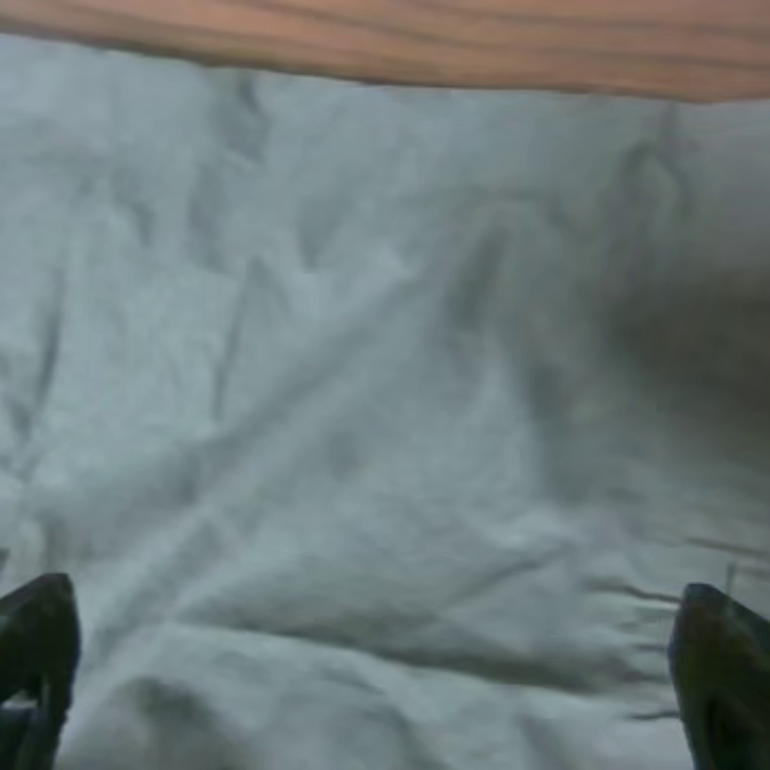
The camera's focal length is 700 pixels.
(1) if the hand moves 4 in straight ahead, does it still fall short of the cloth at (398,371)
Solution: yes
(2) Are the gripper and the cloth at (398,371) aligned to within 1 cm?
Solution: no
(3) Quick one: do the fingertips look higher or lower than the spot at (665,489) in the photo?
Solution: lower
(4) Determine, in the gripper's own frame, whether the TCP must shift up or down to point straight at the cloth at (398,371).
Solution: down
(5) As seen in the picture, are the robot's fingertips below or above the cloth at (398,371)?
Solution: below
